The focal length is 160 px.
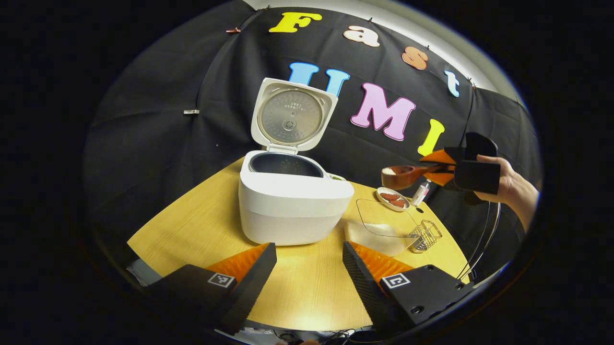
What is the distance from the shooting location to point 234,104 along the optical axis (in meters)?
0.694

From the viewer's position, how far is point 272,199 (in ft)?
0.755

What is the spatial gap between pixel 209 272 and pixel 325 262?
31.1 centimetres

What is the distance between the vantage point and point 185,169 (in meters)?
0.690

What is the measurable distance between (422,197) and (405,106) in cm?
59.9

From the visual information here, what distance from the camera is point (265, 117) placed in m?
0.414

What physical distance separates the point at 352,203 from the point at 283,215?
42.4 cm

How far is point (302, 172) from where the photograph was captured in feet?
1.584

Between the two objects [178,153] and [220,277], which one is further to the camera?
[178,153]

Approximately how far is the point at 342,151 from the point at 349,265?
0.761 m

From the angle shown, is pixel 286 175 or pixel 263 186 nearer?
pixel 263 186

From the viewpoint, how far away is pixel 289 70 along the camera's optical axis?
63.8cm

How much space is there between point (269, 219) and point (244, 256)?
0.462 ft

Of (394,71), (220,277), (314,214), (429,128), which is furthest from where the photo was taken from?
(429,128)

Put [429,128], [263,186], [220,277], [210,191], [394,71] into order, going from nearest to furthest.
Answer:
[220,277]
[263,186]
[210,191]
[394,71]
[429,128]

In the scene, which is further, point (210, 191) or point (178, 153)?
point (178, 153)

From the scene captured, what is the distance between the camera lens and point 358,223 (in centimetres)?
45.0

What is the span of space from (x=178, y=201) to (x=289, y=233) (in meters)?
0.353

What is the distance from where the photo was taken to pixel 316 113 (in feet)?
1.450

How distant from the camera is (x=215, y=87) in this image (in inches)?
23.77

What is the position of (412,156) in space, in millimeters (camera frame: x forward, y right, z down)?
(784, 639, -138)

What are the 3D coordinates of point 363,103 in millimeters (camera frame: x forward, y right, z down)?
(702, 294, -444)

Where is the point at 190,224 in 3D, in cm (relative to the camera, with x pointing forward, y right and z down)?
(28.4, -29.6, 13.7)
